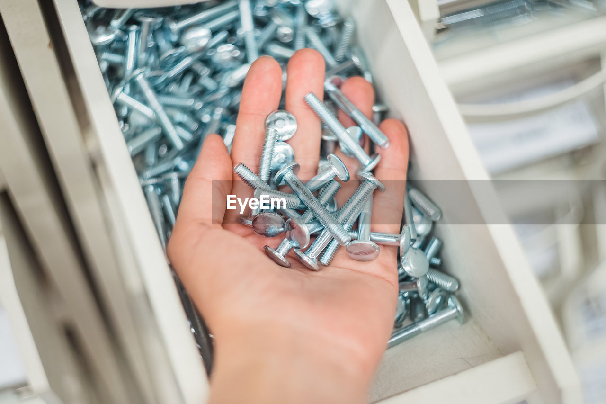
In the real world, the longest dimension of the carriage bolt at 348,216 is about 4.9 centimetres.
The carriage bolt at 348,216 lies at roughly 24.6 centimetres from the camera.
